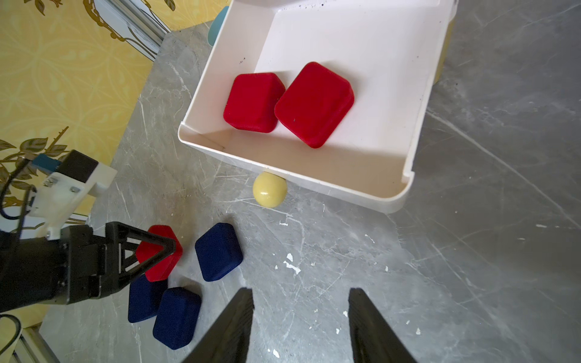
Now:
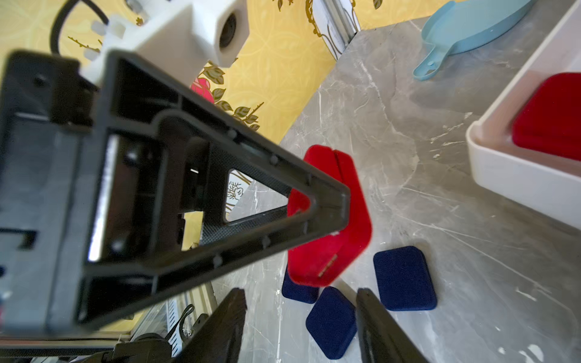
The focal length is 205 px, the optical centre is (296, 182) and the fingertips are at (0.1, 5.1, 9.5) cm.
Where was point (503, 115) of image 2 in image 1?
[207, 111]
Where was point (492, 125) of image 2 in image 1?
[200, 120]
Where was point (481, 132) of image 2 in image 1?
[191, 128]
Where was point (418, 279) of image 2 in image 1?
[222, 247]
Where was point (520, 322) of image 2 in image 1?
[282, 243]
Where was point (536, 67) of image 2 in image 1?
[216, 71]
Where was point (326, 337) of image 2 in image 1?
[169, 334]
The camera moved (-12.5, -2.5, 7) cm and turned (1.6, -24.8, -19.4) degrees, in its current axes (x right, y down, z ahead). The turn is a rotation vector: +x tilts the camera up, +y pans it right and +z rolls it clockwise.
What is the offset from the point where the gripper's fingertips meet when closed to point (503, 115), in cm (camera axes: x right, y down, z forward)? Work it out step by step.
In image 1: (207, 111)
Lens distortion: small
Without the rotation = (207, 111) rotated by (-1.6, 24.8, 19.4) degrees = (325, 112)
Shift in x = 325 − 503 = -178 px
Pixels from centre = 325 − 296 = 29 px
Depth = (focal length × move right − pixels from centre × move ahead) ÷ shift = (205 × (-12.5) − 29 × 7) ÷ (-178) = (-2562.5 − 203) ÷ (-178) = -2765.5 ÷ (-178) = 15.5 cm
Right of the camera ≈ 15.7 cm
Down from the camera ≈ -4.8 cm
Offset = (right, down, depth) − fingertips = (15.7, -4.8, 15.5) − (0.1, 5.1, 9.5) = (15.6, -9.9, 6.0) cm
Is that point where the fingertips would close? no
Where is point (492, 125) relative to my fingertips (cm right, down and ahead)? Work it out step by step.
In image 1: (200, 120)
Lens distortion: small
Without the rotation = (200, 120) rotated by (-1.6, 24.8, 19.4) degrees = (316, 119)
Shift in x = 316 − 492 = -176 px
Pixels from centre = 316 − 296 = 20 px
Depth = (focal length × move right − pixels from centre × move ahead) ÷ shift = (205 × (-12.5) − 20 × 7) ÷ (-176) = (-2562.5 − 140) ÷ (-176) = -2702.5 ÷ (-176) = 15.4 cm
Right of the camera ≈ 14.8 cm
Down from the camera ≈ -4.0 cm
Offset = (right, down, depth) − fingertips = (14.8, -4.0, 15.4) − (0.1, 5.1, 9.5) = (14.7, -9.1, 5.9) cm
Is that point where the fingertips would close? no
